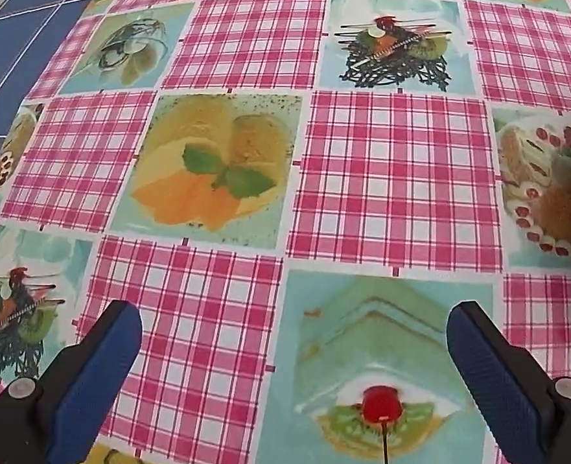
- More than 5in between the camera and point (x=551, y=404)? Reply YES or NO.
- NO
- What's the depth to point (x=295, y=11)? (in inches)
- about 12.1in
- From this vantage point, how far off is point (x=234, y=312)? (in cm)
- about 21.4cm
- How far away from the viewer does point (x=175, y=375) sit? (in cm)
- about 20.3cm
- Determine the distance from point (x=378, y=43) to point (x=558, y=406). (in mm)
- about 286mm
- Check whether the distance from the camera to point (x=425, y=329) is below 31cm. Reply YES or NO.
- YES
